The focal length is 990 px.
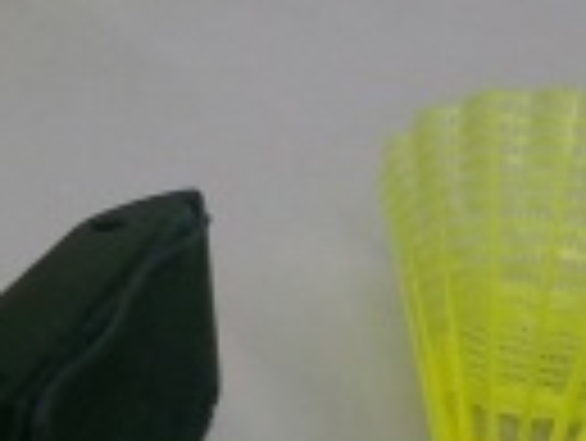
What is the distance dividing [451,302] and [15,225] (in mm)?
92

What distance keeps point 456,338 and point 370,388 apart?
36mm

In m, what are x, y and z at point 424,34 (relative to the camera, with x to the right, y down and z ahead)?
(0.036, -0.050, 0.263)

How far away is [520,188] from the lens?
146mm

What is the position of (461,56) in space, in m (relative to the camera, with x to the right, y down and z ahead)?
(0.045, -0.043, 0.257)

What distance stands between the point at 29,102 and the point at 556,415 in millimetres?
138

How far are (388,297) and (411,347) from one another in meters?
0.013

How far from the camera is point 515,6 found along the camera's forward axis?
0.278 meters

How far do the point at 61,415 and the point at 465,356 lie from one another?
87 mm

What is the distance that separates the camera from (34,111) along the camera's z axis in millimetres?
225

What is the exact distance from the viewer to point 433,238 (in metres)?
0.155

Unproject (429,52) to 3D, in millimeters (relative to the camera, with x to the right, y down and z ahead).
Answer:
(36, -44, 257)

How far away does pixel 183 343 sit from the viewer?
0.302ft

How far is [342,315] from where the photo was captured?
19.2cm

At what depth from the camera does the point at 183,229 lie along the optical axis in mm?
94

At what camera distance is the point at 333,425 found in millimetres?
175

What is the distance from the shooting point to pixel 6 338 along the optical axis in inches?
2.95
